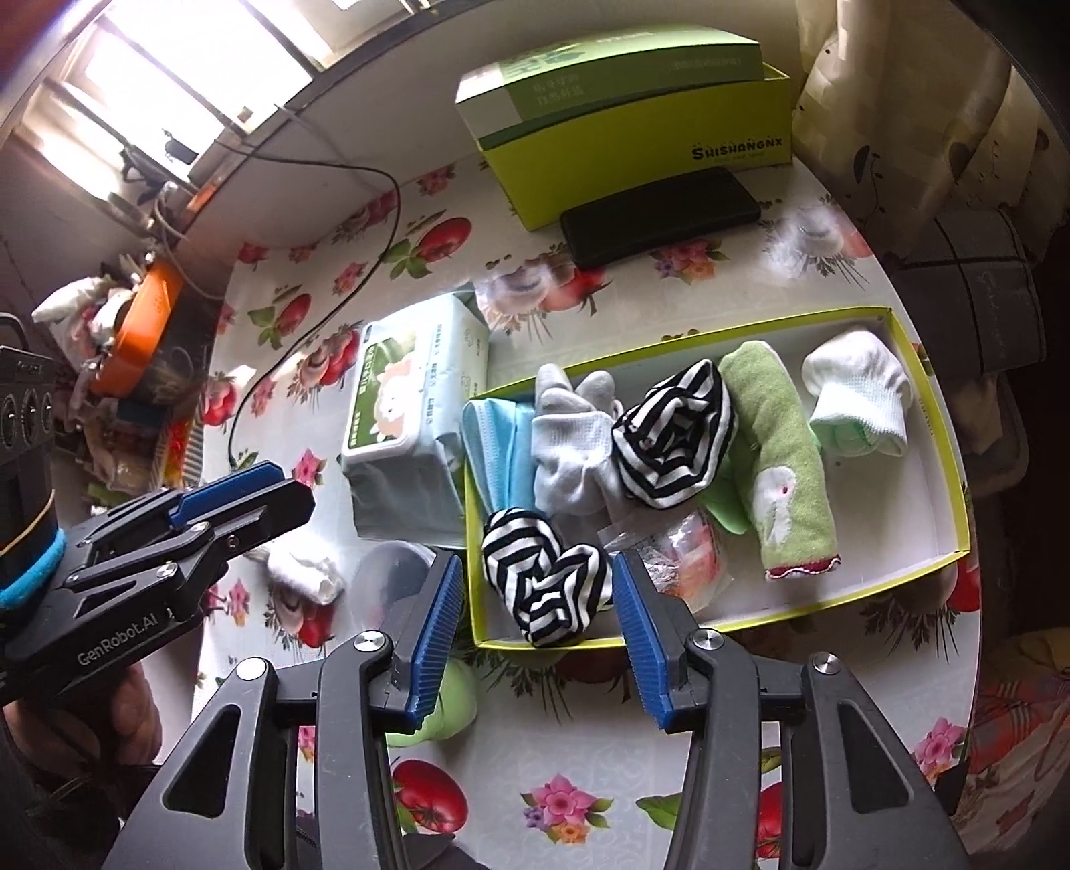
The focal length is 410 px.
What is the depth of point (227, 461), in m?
0.435
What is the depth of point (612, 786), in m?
0.184
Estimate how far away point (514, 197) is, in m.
0.304
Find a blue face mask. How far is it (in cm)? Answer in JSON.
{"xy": [495, 427], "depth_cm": 24.4}
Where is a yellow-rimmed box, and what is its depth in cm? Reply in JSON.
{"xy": [882, 533], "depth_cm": 16.7}
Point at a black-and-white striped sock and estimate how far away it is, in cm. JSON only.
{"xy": [670, 442], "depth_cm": 18.7}
